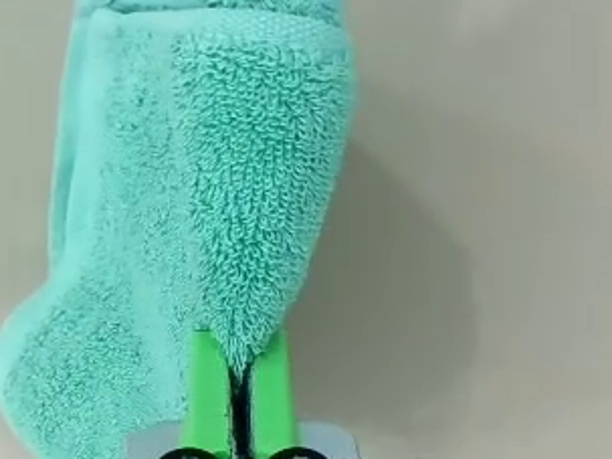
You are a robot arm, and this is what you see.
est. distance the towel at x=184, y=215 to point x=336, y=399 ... 15.5 centimeters
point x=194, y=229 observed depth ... 14.3 centimeters
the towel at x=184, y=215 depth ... 14.4 centimeters
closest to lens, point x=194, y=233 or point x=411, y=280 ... point x=194, y=233
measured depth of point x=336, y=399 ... 27.8 centimeters
